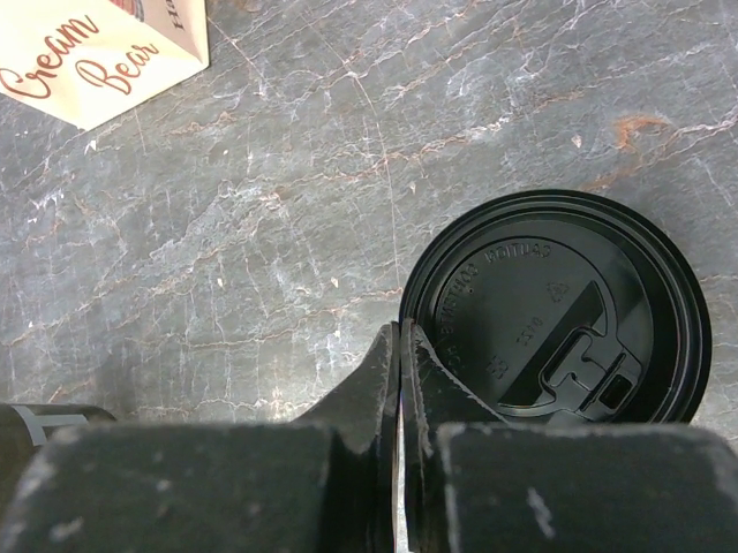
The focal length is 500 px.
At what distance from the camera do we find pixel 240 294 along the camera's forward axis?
267mm

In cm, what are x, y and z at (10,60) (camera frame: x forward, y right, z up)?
(28.5, -19.4, 11.8)

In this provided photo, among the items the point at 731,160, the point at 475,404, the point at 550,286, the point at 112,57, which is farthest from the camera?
the point at 112,57

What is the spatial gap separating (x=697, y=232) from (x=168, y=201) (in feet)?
0.896

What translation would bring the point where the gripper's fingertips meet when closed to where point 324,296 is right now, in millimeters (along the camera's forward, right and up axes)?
(92, -31, 8)

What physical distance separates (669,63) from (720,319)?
0.326 ft

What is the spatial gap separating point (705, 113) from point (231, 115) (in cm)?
23.5

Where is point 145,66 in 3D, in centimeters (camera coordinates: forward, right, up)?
(30.1, -13.0, 12.3)

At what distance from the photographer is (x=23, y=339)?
13.91 inches

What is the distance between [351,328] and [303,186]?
0.259 feet

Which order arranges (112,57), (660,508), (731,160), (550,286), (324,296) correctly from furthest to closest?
(112,57), (324,296), (731,160), (550,286), (660,508)

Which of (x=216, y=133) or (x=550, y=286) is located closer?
(x=550, y=286)

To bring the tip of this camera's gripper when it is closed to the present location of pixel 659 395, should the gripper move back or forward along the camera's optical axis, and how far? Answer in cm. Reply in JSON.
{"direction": "back", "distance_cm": 2.0}

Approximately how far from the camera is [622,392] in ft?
0.438

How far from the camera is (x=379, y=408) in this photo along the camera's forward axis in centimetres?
8.5

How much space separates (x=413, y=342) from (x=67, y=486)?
0.317 feet

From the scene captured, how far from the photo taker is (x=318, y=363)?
0.778 ft

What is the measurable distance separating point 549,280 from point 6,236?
1.310 feet

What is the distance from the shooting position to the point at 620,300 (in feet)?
0.445

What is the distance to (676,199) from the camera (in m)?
0.174

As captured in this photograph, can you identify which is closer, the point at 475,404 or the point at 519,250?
the point at 475,404

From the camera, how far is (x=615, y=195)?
0.185 m

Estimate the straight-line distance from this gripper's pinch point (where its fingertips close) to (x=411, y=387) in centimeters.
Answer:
5.4

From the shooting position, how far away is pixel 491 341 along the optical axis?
14.6 cm

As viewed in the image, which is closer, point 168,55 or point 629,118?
point 629,118

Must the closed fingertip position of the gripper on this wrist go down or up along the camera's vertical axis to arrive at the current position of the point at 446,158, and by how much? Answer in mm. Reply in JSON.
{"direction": "up", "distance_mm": 70}

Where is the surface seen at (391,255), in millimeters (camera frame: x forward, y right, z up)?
(227, 11, 10)
